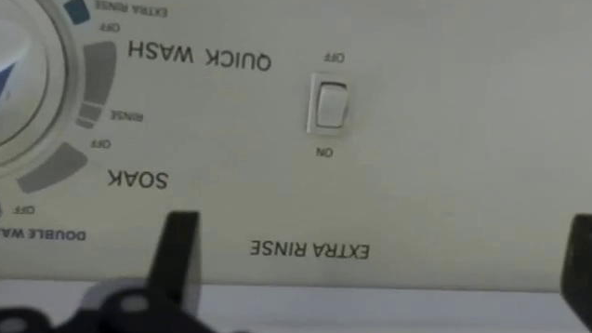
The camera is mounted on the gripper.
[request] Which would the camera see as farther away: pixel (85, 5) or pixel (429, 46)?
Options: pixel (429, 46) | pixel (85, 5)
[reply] pixel (429, 46)
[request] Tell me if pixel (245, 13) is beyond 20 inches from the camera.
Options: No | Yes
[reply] No
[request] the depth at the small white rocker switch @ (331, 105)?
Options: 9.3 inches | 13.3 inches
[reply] 9.3 inches
